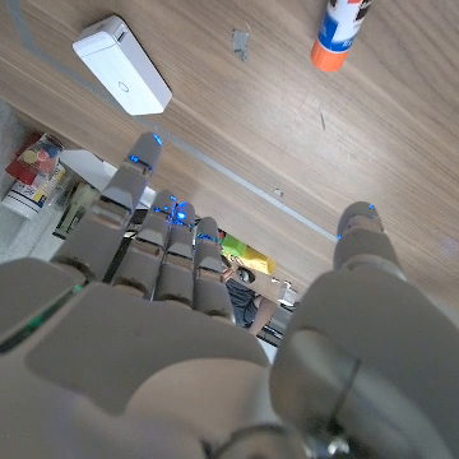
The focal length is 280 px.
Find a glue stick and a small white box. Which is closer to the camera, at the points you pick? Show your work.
Glue stick: pixel (332, 43), depth ~ 20.3 cm
Small white box: pixel (109, 50), depth ~ 29.8 cm
Compare the depths: 20.3 < 29.8
Closer: glue stick
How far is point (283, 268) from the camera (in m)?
0.841
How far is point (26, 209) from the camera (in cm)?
97.9
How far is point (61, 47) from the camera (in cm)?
37.5
